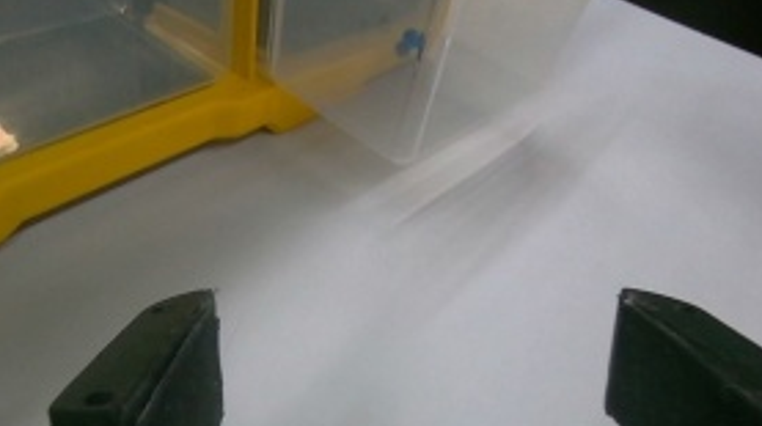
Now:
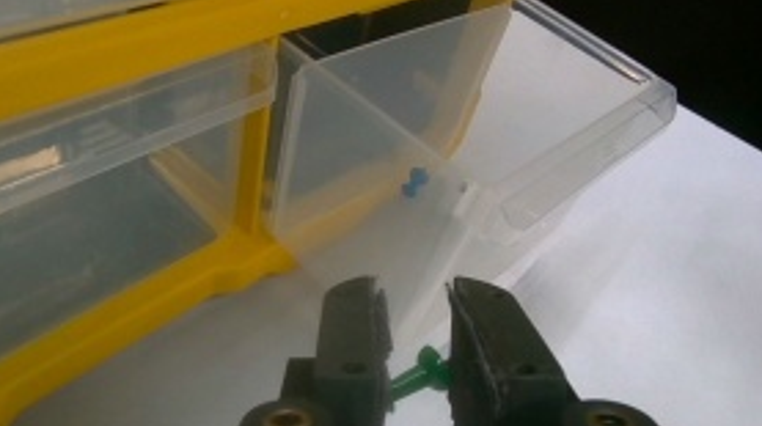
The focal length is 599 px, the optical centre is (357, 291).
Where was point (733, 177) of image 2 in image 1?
[723, 69]
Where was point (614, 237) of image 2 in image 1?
[610, 112]
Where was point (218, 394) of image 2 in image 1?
[223, 222]
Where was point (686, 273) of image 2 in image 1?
[684, 141]
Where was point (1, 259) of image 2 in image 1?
[1, 33]
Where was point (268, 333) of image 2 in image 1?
[270, 177]
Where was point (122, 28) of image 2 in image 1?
out of view
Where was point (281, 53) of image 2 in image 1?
out of view
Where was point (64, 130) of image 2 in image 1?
out of view
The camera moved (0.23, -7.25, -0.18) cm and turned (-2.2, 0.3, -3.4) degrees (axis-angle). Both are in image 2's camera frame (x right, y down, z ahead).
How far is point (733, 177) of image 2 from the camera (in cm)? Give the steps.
In image 1: (723, 69)
Lens distortion: small
Corrected for the turn = (723, 69) rotated by (2.2, -0.3, 3.4) degrees = (737, 66)
Disparity in y = 66 - 177 = -111 px
Pixels from centre = 66 - 291 = -225 px
Depth = (focal length * move down - pixels from centre * move ahead) / disparity = (599 * (-7.25) - (-225) * (-0.18)) / (-111) = (-4342.75 - 40.5) / (-111) = -4383.25 / (-111) = 39.5 cm
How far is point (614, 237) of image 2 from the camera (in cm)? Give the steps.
In image 1: (610, 112)
Lens distortion: small
Corrected for the turn = (610, 112) rotated by (2.2, -0.3, 3.4) degrees = (620, 103)
Disparity in y = 103 - 237 = -134 px
Pixels from centre = 103 - 291 = -188 px
Depth = (focal length * move down - pixels from centre * move ahead) / disparity = (599 * (-7.25) - (-188) * (-0.18)) / (-134) = (-4342.75 - 33.84) / (-134) = -4376.59 / (-134) = 32.7 cm
